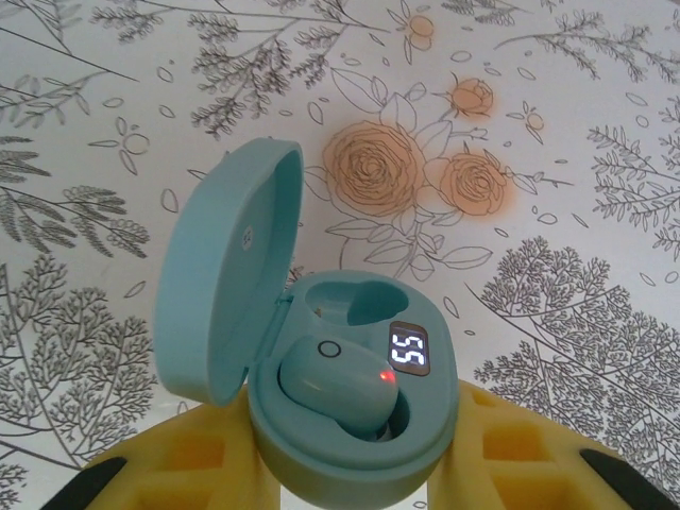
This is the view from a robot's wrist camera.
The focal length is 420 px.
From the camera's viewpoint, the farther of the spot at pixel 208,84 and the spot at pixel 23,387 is the spot at pixel 208,84.
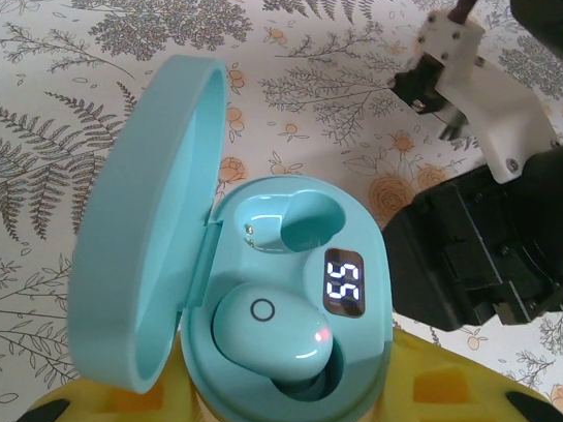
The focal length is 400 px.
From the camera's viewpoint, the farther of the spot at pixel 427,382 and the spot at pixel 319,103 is the spot at pixel 319,103.
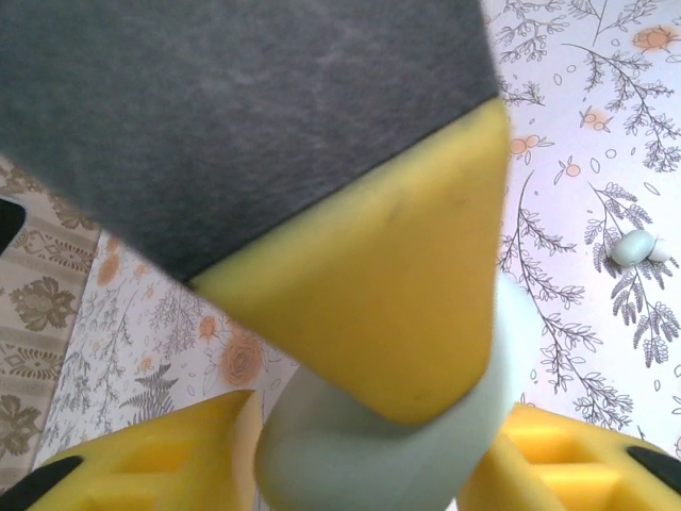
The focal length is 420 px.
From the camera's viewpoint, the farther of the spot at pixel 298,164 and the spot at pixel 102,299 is the spot at pixel 102,299.
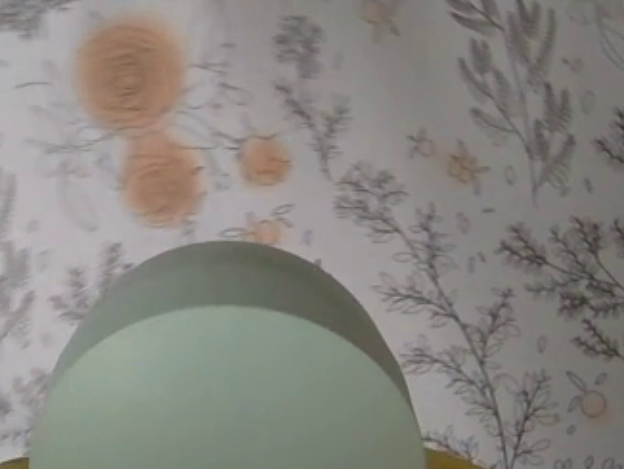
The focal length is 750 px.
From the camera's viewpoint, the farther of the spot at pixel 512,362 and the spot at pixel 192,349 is the spot at pixel 512,362.
